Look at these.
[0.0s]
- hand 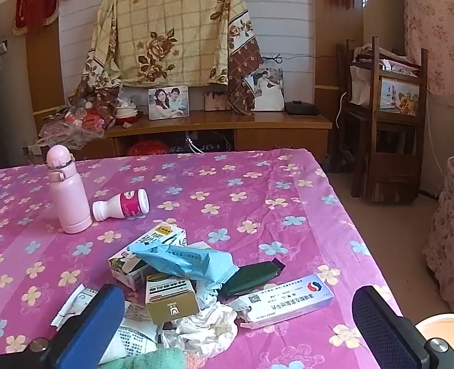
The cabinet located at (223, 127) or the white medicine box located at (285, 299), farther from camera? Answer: cabinet
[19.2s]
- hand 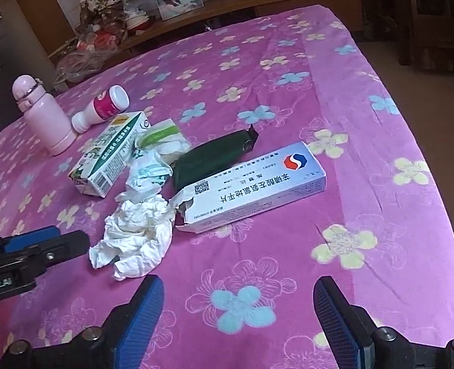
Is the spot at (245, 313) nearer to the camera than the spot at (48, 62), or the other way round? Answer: spot at (245, 313)
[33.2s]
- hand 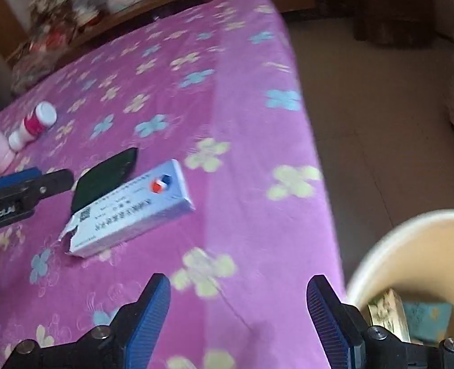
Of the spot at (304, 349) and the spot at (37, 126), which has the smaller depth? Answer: spot at (304, 349)
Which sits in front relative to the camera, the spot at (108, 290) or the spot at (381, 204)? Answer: spot at (108, 290)
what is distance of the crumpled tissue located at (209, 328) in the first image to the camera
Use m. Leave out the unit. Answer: 0.27
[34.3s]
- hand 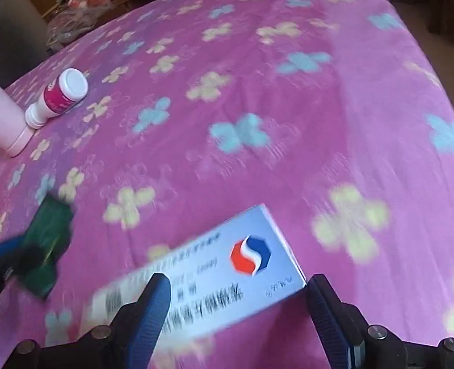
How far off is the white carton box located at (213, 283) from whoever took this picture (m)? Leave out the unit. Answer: 0.13
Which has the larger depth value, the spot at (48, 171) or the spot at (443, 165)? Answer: spot at (48, 171)
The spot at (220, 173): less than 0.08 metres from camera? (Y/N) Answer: N
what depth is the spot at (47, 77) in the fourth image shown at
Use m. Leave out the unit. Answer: 0.52
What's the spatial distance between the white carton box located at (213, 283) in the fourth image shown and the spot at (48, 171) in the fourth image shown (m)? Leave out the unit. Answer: 0.25
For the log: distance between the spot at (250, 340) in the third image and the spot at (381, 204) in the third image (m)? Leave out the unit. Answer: 0.60
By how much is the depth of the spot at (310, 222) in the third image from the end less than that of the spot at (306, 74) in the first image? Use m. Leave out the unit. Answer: 1.45
